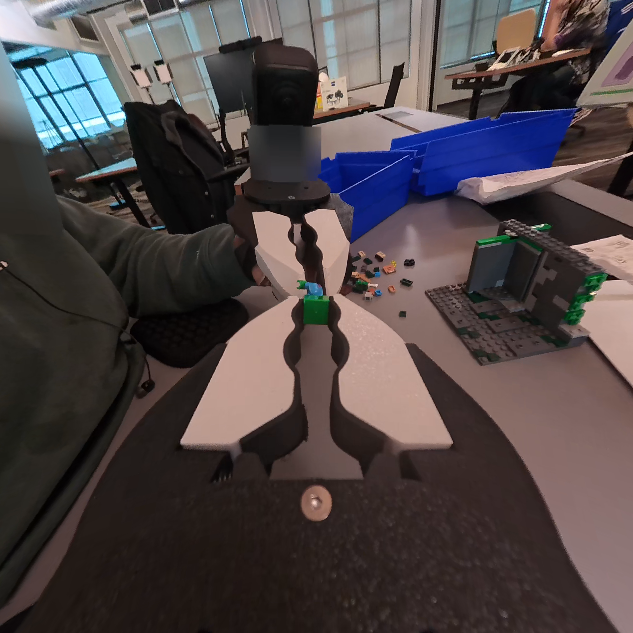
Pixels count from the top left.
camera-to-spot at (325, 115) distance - 2.5 metres
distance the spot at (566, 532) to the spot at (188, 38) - 7.6 metres
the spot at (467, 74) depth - 2.7 metres
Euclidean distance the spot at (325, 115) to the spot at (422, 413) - 3.1 metres
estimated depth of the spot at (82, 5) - 4.2 metres
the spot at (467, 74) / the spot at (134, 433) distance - 4.0 metres
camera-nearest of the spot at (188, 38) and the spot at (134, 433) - the spot at (134, 433)
